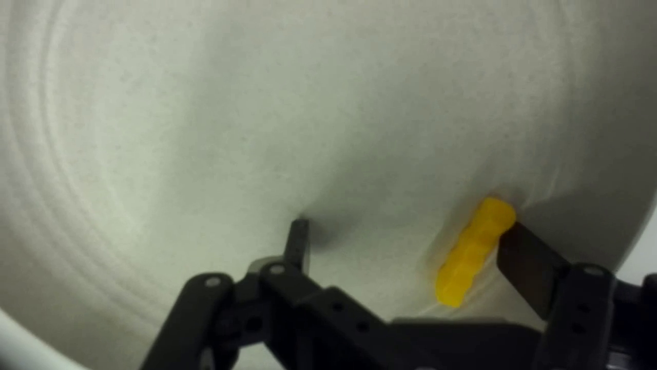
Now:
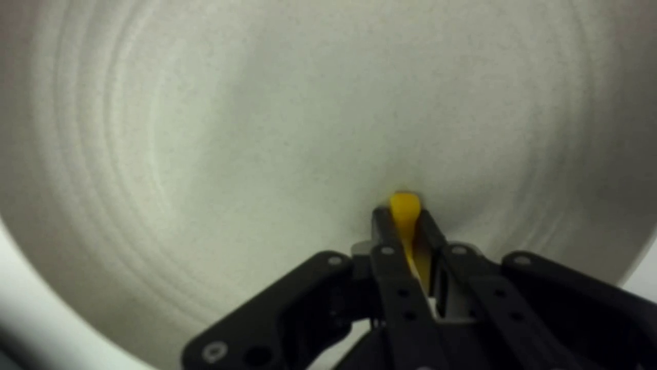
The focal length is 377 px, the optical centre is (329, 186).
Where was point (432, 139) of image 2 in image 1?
[402, 132]
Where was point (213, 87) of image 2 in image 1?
[159, 77]
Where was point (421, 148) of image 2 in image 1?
[390, 142]
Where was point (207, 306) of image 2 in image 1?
hidden
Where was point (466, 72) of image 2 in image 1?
[436, 58]
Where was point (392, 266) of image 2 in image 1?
on the gripper
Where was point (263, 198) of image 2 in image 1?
[222, 197]
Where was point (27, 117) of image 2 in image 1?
out of view
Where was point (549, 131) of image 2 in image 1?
[527, 123]
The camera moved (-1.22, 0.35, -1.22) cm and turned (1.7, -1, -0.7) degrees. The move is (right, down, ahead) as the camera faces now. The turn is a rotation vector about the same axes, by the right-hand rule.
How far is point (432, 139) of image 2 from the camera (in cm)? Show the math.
Match in image 1: (402, 132)
Lens distortion: small
Without the rotation = (402, 132) rotated by (-1.7, 1, 0.7) degrees = (409, 144)
Shift in x = 409 - 432 = -23 px
Pixels from centre = 409 - 329 = 80 px
Depth = (focal length * move right - pixels from centre * move ahead) / shift = (377 * (-1.22) - 80 * (-1.22)) / (-23) = (-459.94 - (-97.6)) / (-23) = -362.34 / (-23) = 15.8 cm
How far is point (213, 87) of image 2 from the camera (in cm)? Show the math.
Match in image 1: (159, 77)
Lens distortion: small
Without the rotation = (159, 77) rotated by (-1.7, 1, 0.7) degrees = (169, 88)
Shift in x = 169 - 213 = -44 px
Pixels from centre = 169 - 329 = -160 px
Depth = (focal length * move right - pixels from centre * move ahead) / shift = (377 * (-1.22) - (-160) * (-1.22)) / (-44) = (-459.94 - 195.2) / (-44) = -655.14 / (-44) = 14.9 cm
